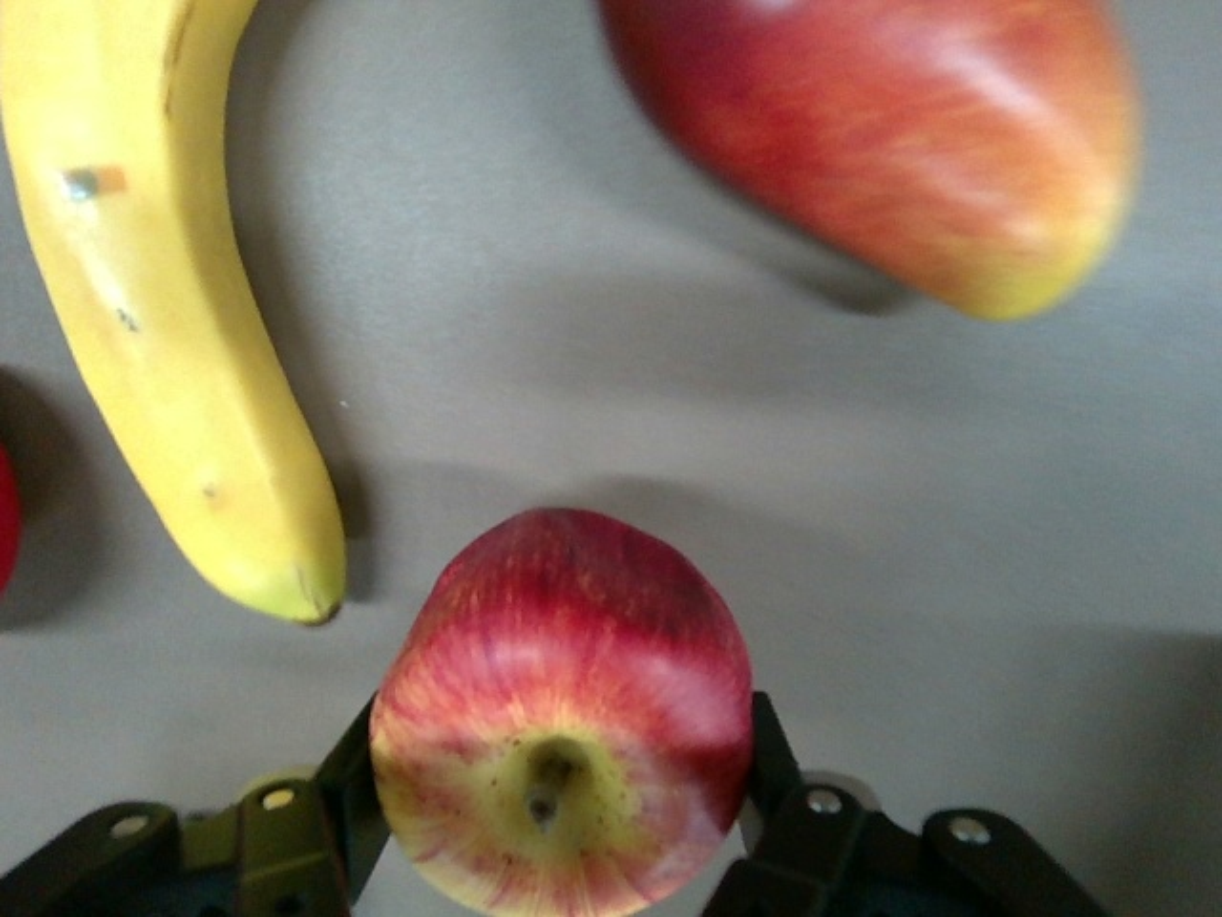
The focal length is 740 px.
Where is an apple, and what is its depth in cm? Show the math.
Position in the image: (562, 711)
Opposite edges: (371, 712), (749, 712)
Apparent span = 749 − 371 = 378 px
True span ≈ 6.3 cm
Distance from the camera = focal length × true span ÷ apparent span = 740 × 6.3 ÷ 378 = 12.3 cm
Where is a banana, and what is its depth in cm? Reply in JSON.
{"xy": [111, 85], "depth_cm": 13.9}
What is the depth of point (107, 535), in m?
0.200
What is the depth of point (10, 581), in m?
0.203
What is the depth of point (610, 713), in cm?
11.4
